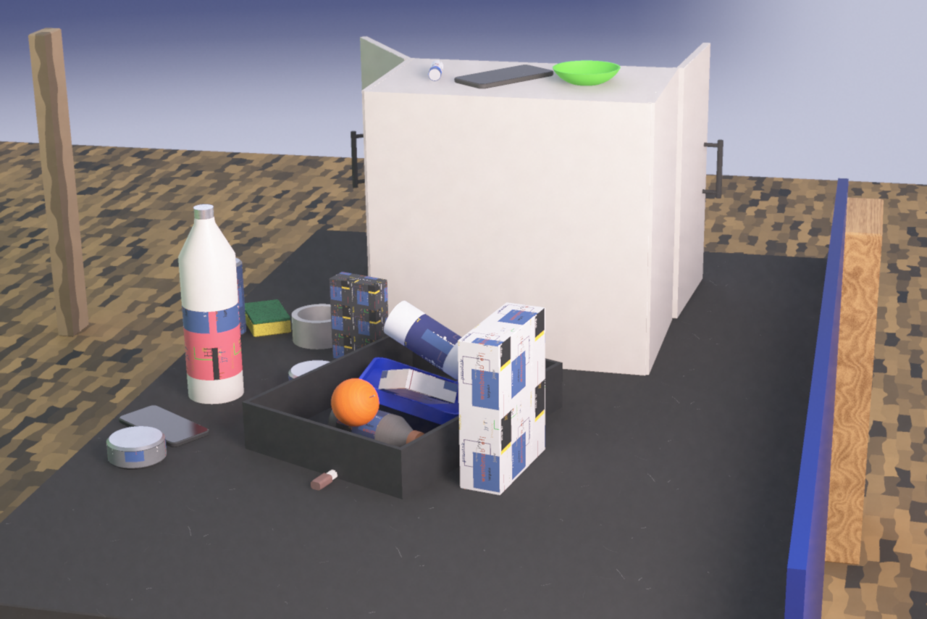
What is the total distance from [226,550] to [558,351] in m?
0.785

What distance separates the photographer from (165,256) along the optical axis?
6169 mm

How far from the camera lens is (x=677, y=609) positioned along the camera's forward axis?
2.083 metres

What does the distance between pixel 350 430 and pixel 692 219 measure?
0.887 m

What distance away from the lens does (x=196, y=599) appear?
2.125 metres

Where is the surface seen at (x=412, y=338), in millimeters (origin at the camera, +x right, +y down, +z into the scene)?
(-79, 45, 2648)

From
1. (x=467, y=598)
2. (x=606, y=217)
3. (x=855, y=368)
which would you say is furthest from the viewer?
(x=855, y=368)

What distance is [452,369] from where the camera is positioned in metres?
2.627

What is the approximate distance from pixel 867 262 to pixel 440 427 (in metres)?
1.560

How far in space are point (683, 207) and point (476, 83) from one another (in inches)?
18.58

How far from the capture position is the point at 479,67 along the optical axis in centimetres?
292.6

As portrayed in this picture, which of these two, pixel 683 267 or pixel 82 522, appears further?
pixel 683 267

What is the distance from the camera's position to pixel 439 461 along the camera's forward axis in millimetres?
2438

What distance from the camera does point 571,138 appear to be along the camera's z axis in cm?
270.1

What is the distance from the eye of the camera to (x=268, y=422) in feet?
8.218

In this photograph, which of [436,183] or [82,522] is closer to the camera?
[82,522]

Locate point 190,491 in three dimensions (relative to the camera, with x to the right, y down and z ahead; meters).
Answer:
(-0.384, 0.257, 2.415)
